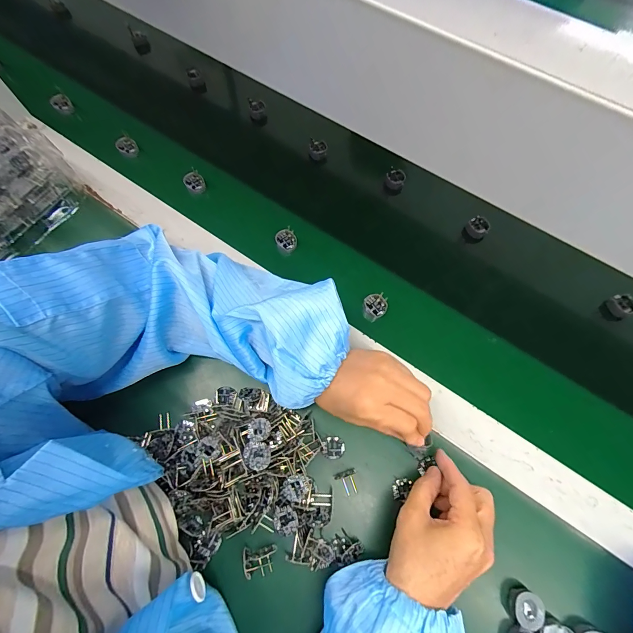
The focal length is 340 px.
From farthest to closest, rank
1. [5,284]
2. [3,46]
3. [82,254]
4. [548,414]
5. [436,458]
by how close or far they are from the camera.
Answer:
[3,46]
[548,414]
[436,458]
[82,254]
[5,284]

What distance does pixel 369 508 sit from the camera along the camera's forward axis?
0.341m

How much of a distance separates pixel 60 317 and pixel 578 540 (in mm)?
502

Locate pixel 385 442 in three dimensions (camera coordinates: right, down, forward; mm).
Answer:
(73, 134, 358)

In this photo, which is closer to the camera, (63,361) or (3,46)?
(63,361)

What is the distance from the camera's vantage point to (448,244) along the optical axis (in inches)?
29.51

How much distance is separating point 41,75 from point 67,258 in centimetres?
50.9

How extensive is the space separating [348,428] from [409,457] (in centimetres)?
6.9

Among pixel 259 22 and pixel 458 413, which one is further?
pixel 458 413

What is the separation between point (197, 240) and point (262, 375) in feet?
0.686

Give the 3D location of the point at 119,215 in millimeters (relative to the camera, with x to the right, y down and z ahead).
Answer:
(-271, -139, 465)

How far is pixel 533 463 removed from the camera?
13.91 inches

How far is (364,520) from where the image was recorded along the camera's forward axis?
0.338 m

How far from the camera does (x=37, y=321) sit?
0.781 ft

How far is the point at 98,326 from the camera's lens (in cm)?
28.1

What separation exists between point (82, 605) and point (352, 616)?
187 mm

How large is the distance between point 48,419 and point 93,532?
0.087m

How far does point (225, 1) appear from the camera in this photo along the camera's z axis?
0.193 meters

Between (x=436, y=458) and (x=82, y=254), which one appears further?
(x=436, y=458)

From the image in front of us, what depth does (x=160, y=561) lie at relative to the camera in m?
0.268

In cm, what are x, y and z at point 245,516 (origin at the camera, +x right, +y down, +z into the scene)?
(-6.7, 18.9, 31.8)

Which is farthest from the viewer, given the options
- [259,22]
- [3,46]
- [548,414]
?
[3,46]

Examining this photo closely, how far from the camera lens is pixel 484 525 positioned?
0.942 ft
